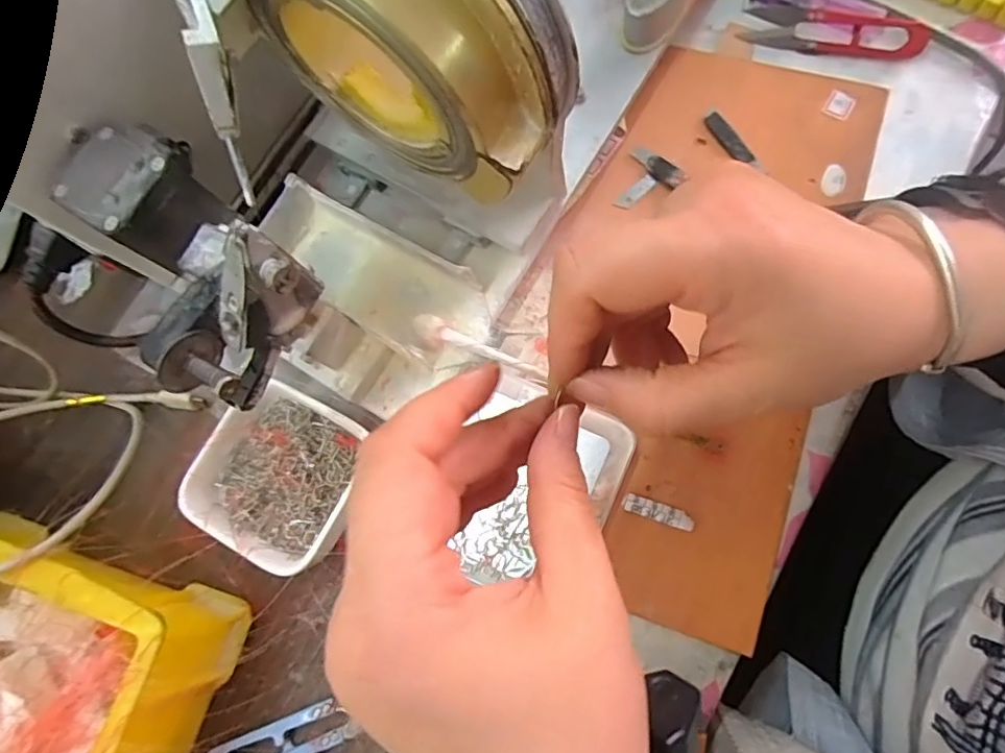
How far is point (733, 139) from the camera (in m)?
0.333
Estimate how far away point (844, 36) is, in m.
0.329
